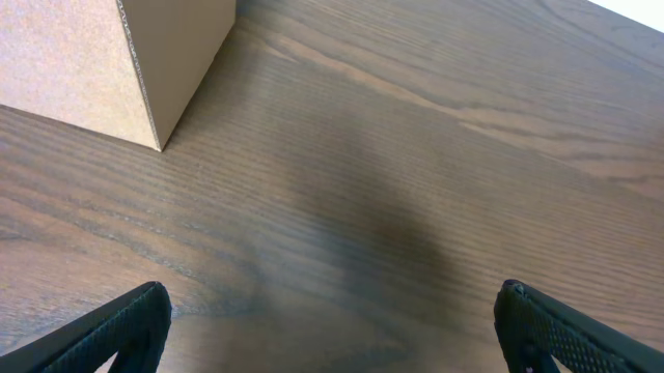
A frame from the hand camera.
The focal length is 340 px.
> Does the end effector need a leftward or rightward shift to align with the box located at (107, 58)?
left
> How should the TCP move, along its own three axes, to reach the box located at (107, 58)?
9.4 cm left, 6.1 cm up, 7.8 cm forward
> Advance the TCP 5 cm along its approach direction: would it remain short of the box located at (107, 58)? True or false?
true
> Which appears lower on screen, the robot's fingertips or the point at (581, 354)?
the point at (581, 354)
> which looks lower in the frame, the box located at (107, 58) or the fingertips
the fingertips
